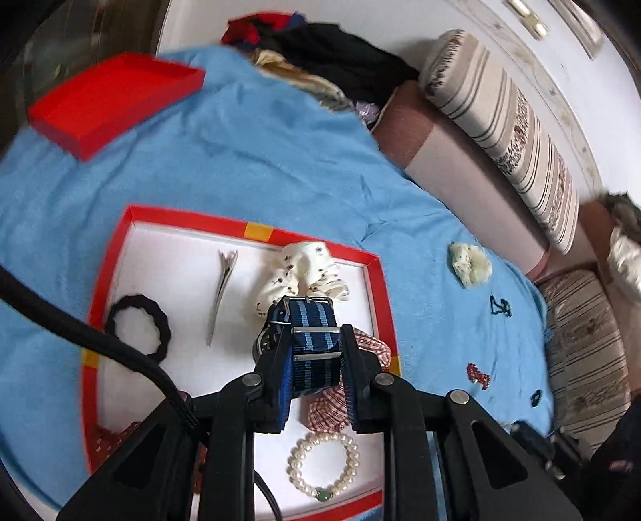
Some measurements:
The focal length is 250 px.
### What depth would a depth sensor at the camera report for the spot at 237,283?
204 mm

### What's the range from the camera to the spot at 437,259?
392 mm

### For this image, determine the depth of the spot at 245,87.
329 mm

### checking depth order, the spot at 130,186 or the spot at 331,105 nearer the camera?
the spot at 130,186

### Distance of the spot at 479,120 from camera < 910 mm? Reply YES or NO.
YES

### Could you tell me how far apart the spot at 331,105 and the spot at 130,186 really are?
399 mm

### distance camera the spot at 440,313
332 mm

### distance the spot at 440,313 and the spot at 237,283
287 mm

